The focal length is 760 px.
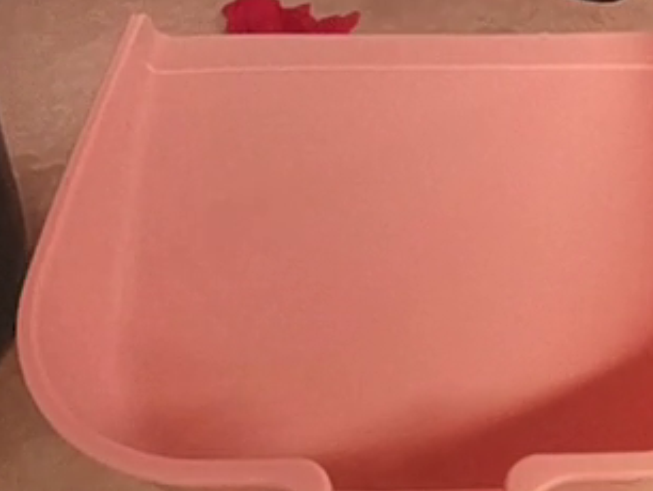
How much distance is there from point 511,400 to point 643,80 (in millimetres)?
86

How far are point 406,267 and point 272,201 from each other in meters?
0.033

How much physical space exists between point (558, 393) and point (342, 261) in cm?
5.0

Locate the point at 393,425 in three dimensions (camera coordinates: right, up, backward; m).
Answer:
(0.012, -0.033, -0.136)

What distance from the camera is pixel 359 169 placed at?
164mm

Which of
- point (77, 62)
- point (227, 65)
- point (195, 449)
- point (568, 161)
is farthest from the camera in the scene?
point (77, 62)

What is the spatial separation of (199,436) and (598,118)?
11.1cm

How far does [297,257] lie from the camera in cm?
15.5

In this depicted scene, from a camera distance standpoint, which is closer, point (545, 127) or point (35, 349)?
point (35, 349)

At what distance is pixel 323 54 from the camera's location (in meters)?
0.183

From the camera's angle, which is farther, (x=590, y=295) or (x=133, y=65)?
(x=133, y=65)

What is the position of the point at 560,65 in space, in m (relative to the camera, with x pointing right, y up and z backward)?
(0.056, 0.044, -0.173)

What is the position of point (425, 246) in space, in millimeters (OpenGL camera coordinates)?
(20, 0, -153)

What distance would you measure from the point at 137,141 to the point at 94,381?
6.1 centimetres

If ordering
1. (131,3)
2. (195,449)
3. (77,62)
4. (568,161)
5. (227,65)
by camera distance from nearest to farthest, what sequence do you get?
1. (195,449)
2. (568,161)
3. (227,65)
4. (77,62)
5. (131,3)

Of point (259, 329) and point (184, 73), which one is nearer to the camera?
point (259, 329)

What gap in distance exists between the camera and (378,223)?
0.157 metres

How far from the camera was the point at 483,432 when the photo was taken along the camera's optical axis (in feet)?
0.437

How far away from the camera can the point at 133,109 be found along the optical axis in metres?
0.176

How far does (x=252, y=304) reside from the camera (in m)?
0.151

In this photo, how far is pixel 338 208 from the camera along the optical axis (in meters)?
0.160

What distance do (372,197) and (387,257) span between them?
0.048 feet

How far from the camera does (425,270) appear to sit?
151 millimetres
